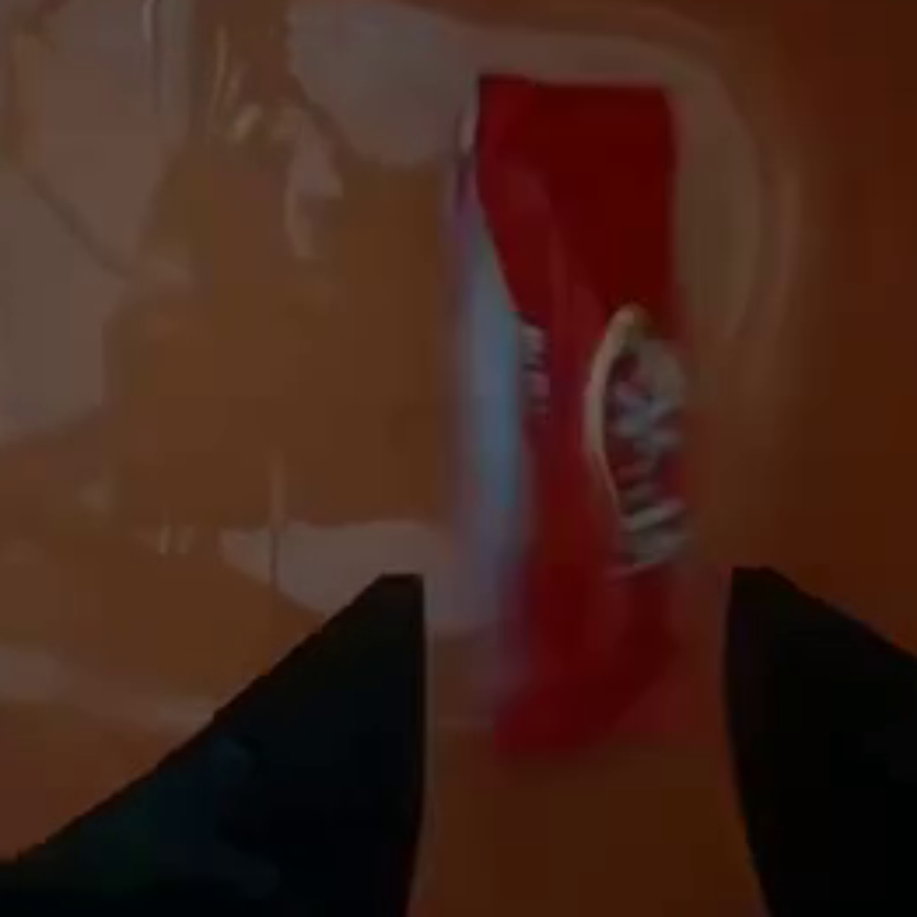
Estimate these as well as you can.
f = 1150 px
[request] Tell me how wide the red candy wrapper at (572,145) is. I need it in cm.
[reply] 2.9 cm
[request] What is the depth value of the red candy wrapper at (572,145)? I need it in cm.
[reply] 14.7 cm
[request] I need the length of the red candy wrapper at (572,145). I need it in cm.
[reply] 8.9 cm
